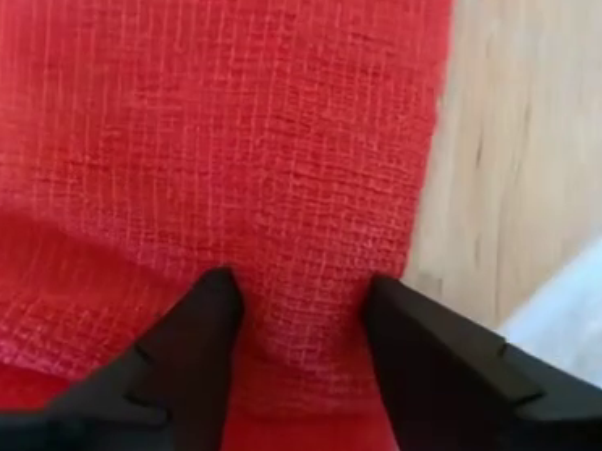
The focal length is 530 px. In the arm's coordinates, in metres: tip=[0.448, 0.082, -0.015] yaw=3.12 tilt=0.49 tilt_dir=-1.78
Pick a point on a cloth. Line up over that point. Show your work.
Cloth: pixel (195, 80)
Going straight down, the gripper lands at: (300, 306)
Offset right in the image: about -0.022 m
Offset up in the image: about 0.046 m
Image right, in the arm's axes = (cos(yaw), sin(yaw)) = (cos(3.12), sin(3.12)) = (-1.000, 0.022)
Image up, in the arm's axes = (-sin(yaw), cos(yaw)) = (-0.022, -1.000)
Move = offset right * image right + offset up * image up = -0.022 * (-1.000, 0.022) + 0.046 * (-0.022, -1.000) = (0.021, -0.046) m
Goal = tip + move = (0.448, 0.082) + (0.021, -0.046) = (0.469, 0.036) m
Length of the move = sqrt(0.021^2 + (-0.046)^2) = 0.051 m
Already lined up (within 0.02 m)? 0.051 >= 0.02, so no
